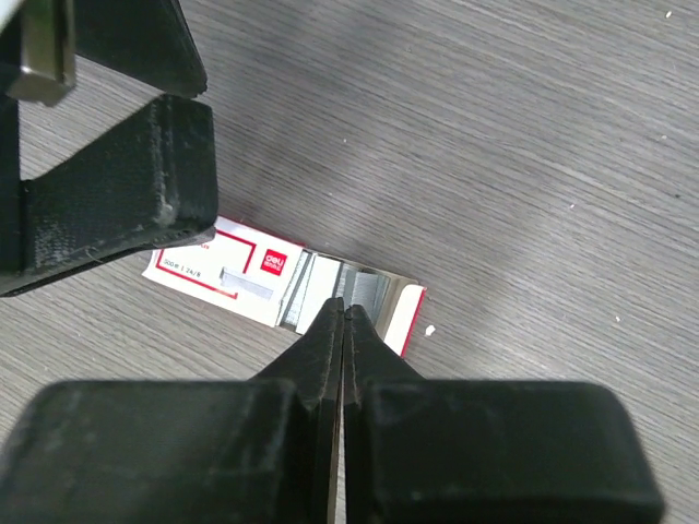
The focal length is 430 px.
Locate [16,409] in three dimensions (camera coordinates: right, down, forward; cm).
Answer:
(-17.0, 7.5, 21.5)

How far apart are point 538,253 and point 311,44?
14.4 centimetres

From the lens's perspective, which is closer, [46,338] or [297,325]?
[297,325]

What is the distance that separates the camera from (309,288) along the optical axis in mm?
190

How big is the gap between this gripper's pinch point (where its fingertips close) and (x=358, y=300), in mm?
42

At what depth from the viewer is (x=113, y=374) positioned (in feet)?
0.688

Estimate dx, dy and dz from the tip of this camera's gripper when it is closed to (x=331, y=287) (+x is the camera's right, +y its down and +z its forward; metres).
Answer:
(-0.006, -0.006, 0.041)

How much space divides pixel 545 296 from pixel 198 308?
16.1 cm

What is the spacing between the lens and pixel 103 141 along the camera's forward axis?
7.4cm

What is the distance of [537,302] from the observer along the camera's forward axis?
0.621 feet

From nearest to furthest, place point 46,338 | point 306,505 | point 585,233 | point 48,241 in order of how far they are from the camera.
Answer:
point 306,505, point 48,241, point 585,233, point 46,338

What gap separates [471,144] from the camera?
0.194m

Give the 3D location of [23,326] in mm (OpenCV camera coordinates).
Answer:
(-167, 33, 215)

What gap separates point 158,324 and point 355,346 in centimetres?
14.3

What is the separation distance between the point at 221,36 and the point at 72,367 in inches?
7.08

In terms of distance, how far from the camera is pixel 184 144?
6.8 cm

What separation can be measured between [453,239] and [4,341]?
230mm

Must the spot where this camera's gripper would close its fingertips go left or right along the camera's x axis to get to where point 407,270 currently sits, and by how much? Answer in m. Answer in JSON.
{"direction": "right", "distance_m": 0.029}

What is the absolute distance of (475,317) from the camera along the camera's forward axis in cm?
19.2

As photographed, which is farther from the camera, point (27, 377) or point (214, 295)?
point (27, 377)

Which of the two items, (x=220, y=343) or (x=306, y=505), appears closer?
(x=306, y=505)

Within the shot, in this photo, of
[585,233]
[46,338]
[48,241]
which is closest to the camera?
[48,241]

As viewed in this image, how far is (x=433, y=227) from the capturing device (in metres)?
0.195

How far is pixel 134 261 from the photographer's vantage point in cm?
20.9

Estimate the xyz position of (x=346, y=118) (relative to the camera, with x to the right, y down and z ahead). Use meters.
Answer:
(-0.002, -0.067, 0.200)

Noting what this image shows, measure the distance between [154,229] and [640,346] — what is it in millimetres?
201

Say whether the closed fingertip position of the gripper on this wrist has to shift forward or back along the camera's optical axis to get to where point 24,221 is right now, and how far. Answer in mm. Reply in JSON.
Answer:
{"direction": "back", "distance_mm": 58}
